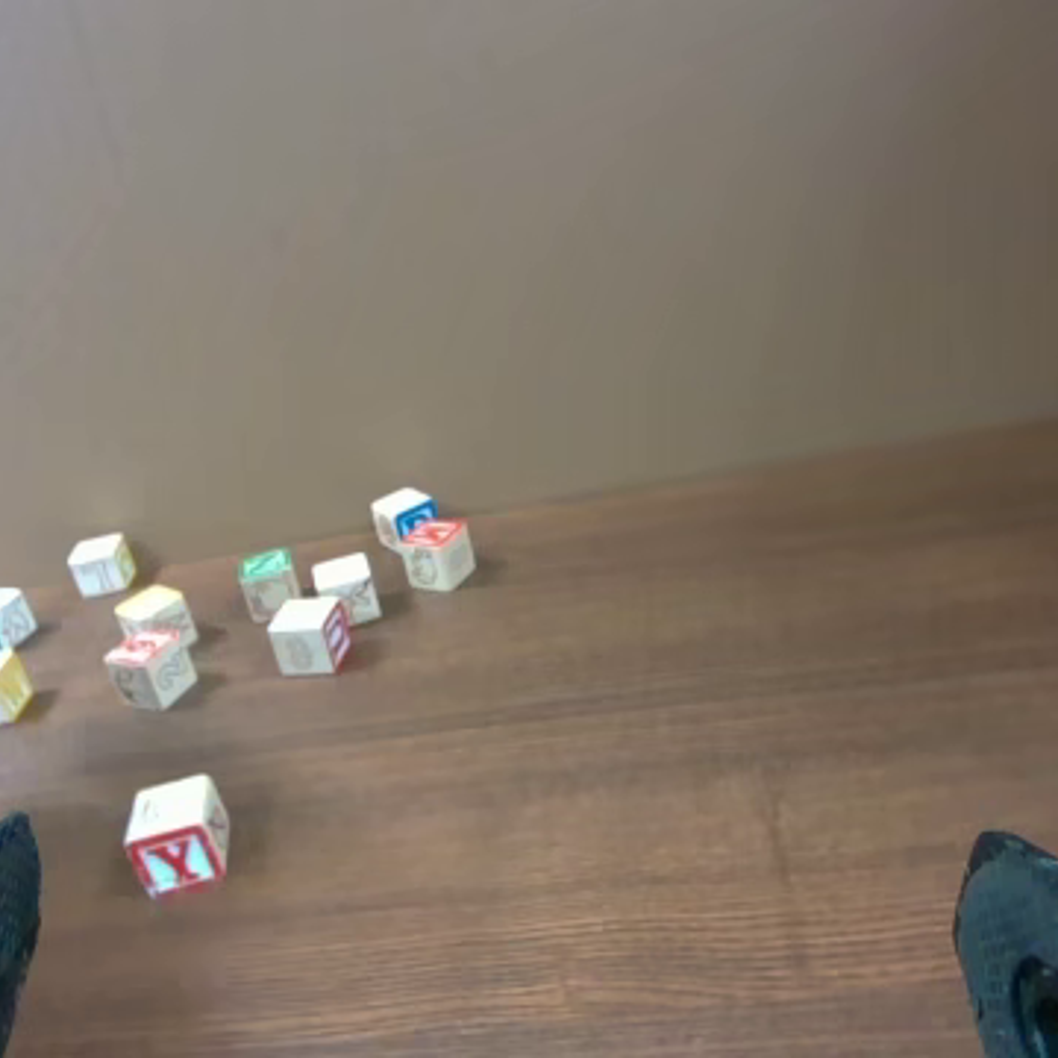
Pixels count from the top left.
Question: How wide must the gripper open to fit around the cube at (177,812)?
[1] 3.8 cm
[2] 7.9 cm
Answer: 1

